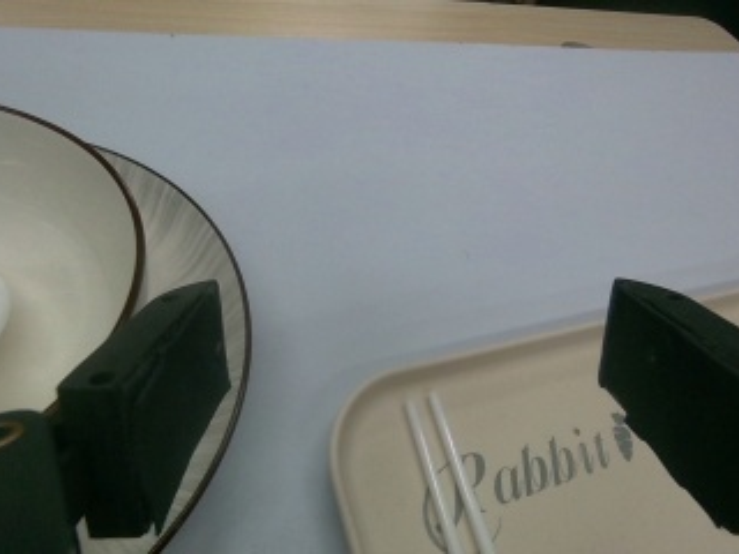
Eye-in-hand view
Q: distance between the point at x=557, y=91 and the point at x=153, y=423 (inches)? -> around 14.5 inches
Between the point at x=153, y=423 and the point at x=580, y=35, what's closest to the camera? -> the point at x=153, y=423
Does the point at x=557, y=91 sit beyond the 10 inches mark from the camera? -> yes
